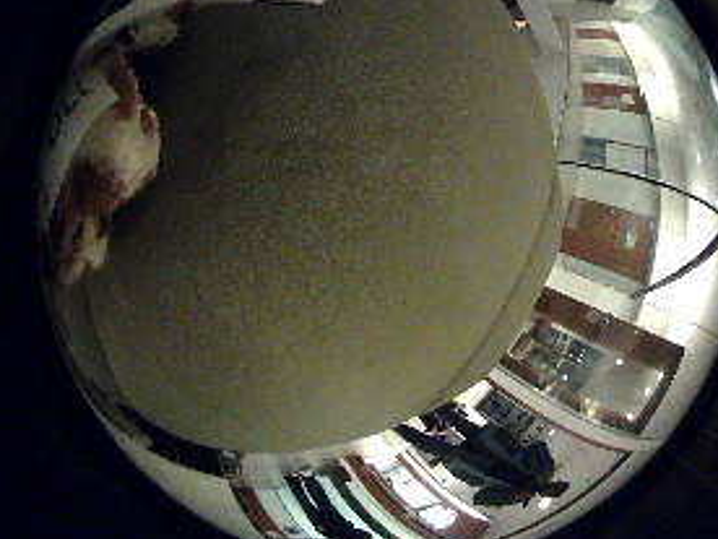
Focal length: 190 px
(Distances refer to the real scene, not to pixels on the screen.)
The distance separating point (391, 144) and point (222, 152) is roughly 0.089 metres.
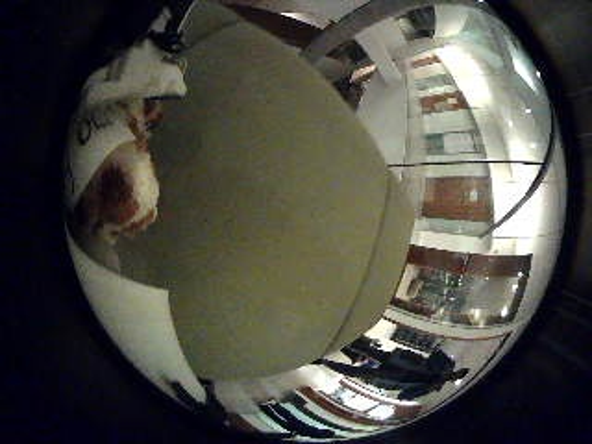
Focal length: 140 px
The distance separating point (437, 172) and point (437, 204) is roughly 0.762 metres.
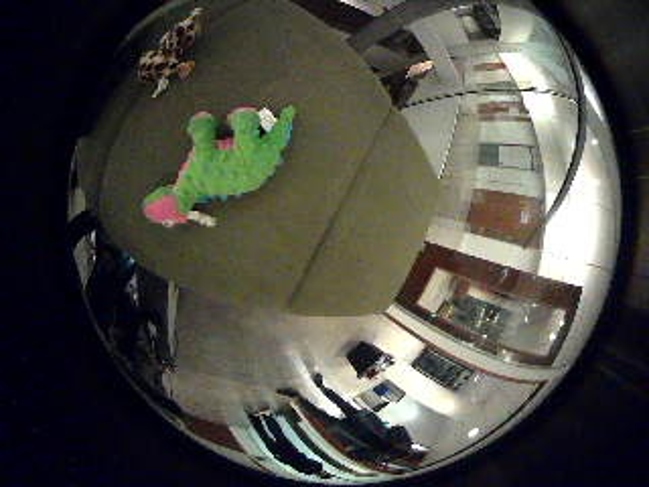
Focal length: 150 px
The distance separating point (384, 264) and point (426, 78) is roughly 5.517 metres.
